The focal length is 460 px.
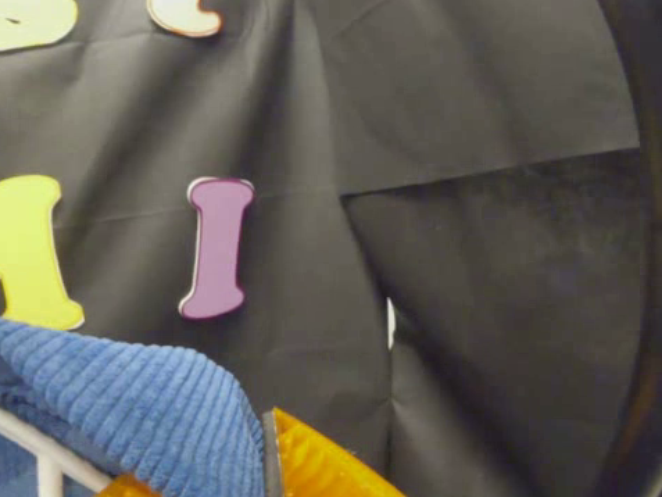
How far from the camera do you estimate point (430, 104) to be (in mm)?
669

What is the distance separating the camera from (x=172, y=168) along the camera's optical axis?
72.0cm

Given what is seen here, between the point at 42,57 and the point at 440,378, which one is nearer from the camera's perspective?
the point at 42,57

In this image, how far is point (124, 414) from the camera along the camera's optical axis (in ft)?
0.319

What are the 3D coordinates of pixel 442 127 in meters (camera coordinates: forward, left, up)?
(0.659, -0.180, 0.212)

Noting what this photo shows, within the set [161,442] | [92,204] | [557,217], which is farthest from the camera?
[92,204]

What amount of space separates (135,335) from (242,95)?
0.542 meters

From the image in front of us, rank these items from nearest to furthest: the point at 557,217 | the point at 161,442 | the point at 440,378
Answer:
the point at 161,442 < the point at 557,217 < the point at 440,378

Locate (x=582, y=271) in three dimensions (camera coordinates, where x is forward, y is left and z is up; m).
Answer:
(0.507, -0.328, -0.034)

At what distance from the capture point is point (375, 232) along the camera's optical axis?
83.0cm

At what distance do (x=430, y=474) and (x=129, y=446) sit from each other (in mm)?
890

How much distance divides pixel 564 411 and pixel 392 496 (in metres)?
0.593

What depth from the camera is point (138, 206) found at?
0.683m

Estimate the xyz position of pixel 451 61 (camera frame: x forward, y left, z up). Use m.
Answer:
(0.615, -0.200, 0.321)

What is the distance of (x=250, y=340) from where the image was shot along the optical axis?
79.1 centimetres

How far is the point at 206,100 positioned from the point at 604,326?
772mm

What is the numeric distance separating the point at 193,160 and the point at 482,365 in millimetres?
629

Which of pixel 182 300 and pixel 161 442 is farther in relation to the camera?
pixel 182 300

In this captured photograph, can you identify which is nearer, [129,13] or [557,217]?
[557,217]

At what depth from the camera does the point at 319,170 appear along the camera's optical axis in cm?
87.4

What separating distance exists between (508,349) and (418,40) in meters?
0.568

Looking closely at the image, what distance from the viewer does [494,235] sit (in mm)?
615

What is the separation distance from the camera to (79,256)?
24.63 inches
